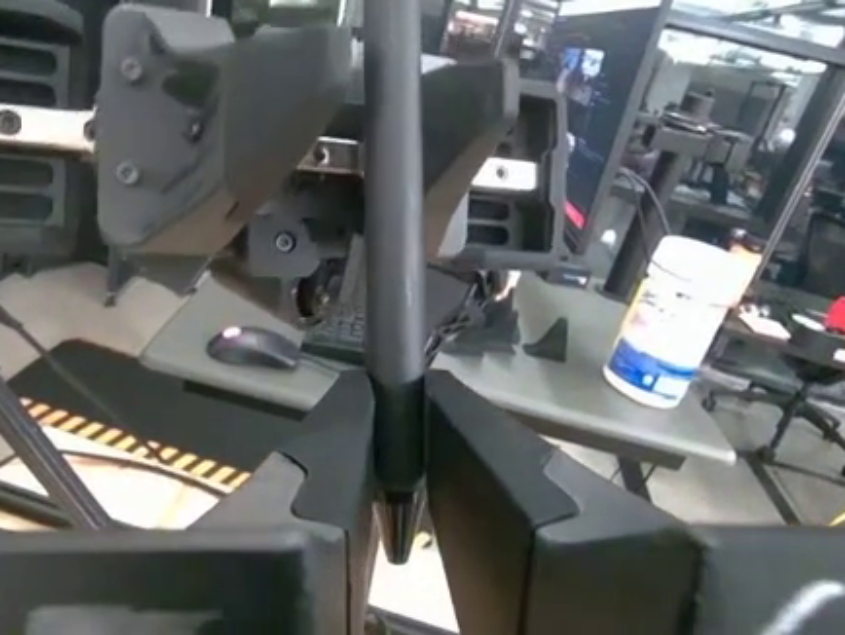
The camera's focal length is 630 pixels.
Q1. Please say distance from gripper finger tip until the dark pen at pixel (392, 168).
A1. Distance is 0.038 metres.

